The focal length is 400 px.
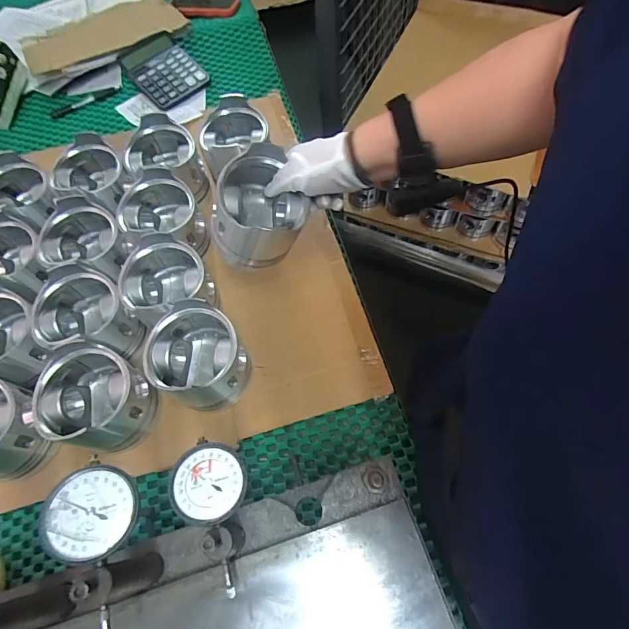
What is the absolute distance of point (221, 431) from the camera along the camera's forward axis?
48.9 cm

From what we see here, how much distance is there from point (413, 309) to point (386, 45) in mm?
957

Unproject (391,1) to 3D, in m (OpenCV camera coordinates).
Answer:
(0.230, -0.941, 1.198)

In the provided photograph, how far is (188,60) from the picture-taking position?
0.80m

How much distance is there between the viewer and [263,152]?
1.449 ft

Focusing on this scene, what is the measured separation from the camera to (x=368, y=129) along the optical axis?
0.40 meters

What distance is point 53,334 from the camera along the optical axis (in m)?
0.48

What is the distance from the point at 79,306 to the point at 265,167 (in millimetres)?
311

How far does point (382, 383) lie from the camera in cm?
49.8

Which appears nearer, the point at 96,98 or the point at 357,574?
the point at 357,574

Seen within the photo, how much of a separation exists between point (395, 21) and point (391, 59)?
0.439 feet

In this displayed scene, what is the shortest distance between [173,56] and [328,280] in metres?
0.60

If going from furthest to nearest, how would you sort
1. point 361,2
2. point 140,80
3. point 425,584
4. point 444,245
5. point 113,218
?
point 444,245 > point 361,2 > point 140,80 > point 113,218 > point 425,584

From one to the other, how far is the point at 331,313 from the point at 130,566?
35.9 cm

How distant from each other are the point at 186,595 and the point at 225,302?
35.1cm

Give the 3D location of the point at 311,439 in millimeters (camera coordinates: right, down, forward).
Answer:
(-4, 153, 486)

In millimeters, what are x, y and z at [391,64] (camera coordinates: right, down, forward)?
(253, -821, 1305)

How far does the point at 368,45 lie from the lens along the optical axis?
44.70 inches

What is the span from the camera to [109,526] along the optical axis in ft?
0.82

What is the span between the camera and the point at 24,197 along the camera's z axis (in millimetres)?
612

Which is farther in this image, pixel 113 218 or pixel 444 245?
pixel 444 245

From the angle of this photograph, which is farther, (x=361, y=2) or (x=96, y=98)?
(x=361, y=2)

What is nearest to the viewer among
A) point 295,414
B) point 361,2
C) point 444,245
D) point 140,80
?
point 295,414
